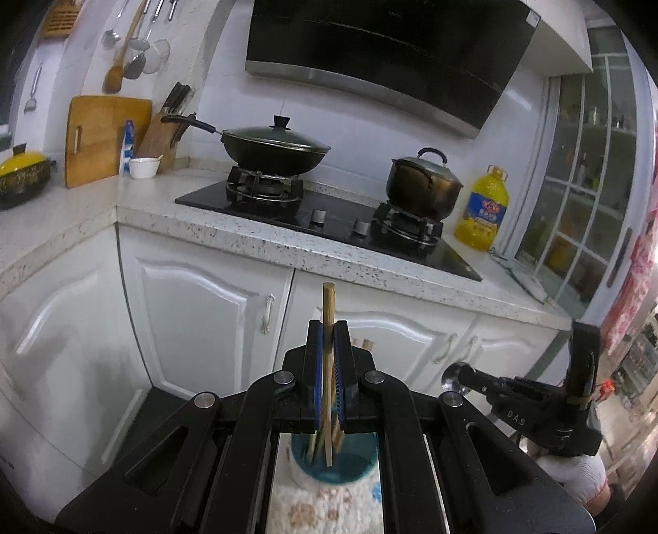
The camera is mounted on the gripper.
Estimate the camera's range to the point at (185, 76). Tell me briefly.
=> It's 24.5 in away.
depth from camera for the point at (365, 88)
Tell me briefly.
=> Roughly 27.5 in from the viewpoint.
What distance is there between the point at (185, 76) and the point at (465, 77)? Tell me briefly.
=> I get 38.9 in.
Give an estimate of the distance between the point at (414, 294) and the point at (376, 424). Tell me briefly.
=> It comes to 17.1 in.
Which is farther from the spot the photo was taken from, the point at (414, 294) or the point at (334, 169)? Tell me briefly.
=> The point at (334, 169), by depth.
